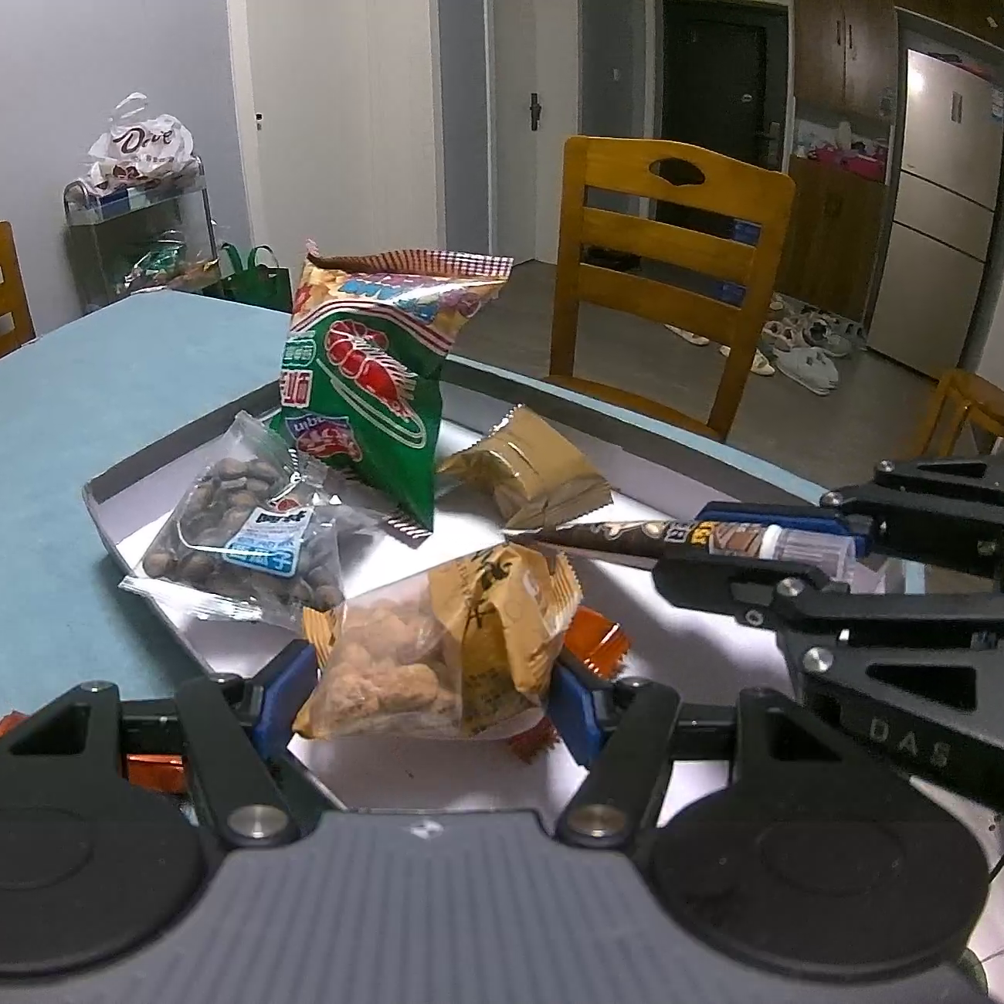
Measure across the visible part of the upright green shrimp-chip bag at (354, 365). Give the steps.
Actual size ≈ 7.2 cm
Edge pixels: (285, 344), (441, 392)
Size in pixels = √((441 - 285)² + (392 - 344)²) = 163 px
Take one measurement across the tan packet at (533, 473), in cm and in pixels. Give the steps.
Actual size ≈ 4.2 cm
Edge pixels: (498, 510), (567, 440)
Size in pixels = √((567 - 498)² + (510 - 440)²) = 98 px
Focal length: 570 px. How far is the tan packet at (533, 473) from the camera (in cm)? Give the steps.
Depth = focal length · actual size / size in pixels = 570 · 4.2 / 98 = 24.4 cm
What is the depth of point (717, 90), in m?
2.470
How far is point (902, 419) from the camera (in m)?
1.772
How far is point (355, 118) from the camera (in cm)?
175.0
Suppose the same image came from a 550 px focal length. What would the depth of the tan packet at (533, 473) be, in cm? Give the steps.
Depth = focal length · actual size / size in pixels = 550 · 4.2 / 98 = 23.6 cm
